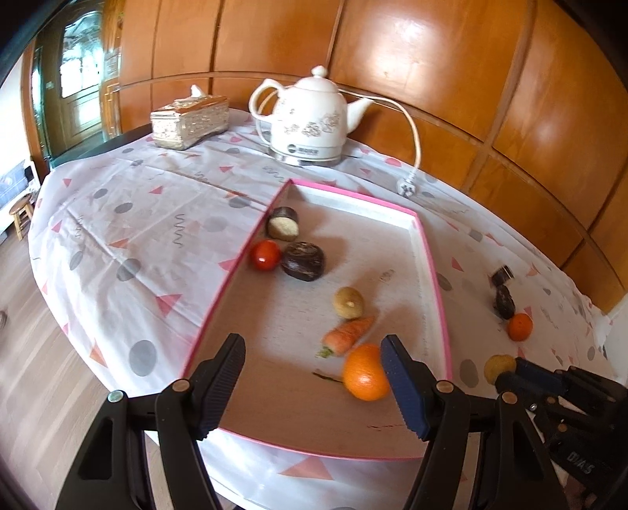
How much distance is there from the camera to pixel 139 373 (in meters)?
0.143

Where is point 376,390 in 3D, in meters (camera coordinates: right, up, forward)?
(0.042, -0.076, 0.140)

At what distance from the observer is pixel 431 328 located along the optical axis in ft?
0.671

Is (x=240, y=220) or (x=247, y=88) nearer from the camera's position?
(x=240, y=220)

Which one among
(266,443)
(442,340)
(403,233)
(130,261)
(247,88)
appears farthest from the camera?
(247,88)

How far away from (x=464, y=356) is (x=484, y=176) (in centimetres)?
42.7

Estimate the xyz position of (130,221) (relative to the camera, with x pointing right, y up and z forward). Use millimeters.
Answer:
(-240, 69, 249)

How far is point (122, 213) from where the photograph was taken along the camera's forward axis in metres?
0.256

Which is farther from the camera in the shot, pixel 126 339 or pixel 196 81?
pixel 196 81

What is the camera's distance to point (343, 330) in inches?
7.03

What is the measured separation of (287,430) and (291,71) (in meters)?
0.671

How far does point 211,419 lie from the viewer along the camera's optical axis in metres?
0.061

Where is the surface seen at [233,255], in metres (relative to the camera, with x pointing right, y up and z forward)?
(-0.082, 0.019, 0.241)

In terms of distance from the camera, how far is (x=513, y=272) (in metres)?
0.342

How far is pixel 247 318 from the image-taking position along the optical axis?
0.191m

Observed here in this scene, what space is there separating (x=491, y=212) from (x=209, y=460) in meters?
0.648

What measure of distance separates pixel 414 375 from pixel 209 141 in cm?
56.2

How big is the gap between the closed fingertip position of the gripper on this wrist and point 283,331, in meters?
0.064

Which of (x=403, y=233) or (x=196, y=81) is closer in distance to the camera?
(x=403, y=233)

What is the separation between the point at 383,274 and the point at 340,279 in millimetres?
53

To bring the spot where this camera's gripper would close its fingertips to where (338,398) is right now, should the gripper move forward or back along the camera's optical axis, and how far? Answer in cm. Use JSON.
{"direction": "forward", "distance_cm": 2.9}

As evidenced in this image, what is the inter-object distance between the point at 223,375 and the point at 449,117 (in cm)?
56.0

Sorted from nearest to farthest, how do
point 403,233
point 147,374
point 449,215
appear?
point 147,374
point 403,233
point 449,215

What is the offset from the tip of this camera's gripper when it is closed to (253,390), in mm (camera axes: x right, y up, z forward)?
(-41, -49, 23)

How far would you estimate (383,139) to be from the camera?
46.4cm

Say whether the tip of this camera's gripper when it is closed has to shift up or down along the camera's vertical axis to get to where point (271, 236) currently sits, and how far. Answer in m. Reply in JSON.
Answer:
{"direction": "up", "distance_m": 0.075}

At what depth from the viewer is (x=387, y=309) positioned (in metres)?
0.223
